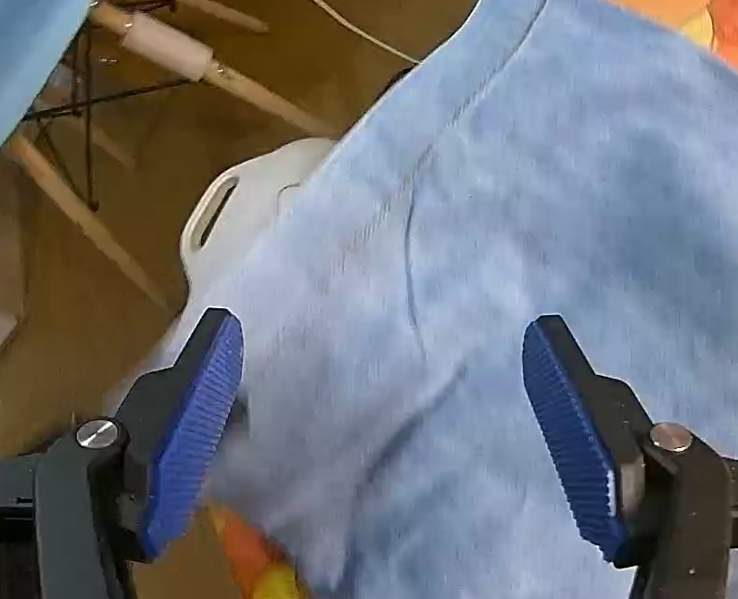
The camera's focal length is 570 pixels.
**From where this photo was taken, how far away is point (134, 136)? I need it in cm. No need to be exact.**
approx. 104 centimeters

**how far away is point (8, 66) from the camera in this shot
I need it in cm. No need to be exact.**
approx. 47 centimeters

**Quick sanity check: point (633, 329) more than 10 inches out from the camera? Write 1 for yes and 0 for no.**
0

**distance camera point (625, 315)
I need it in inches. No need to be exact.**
approx. 7 inches

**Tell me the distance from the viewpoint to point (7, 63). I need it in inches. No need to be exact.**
approx. 19 inches

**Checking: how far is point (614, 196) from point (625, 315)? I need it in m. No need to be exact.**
approx. 0.04 meters

